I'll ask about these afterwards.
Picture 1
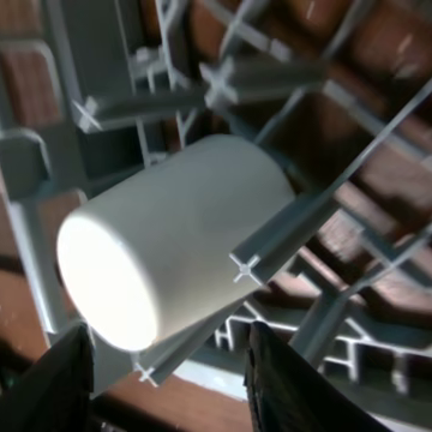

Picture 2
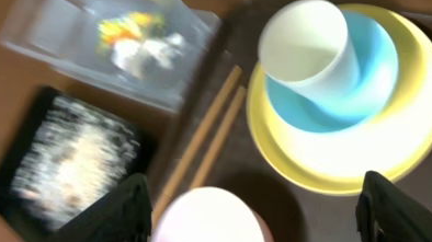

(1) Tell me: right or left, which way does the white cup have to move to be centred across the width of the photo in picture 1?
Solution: right
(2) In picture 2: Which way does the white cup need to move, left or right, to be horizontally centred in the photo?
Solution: left
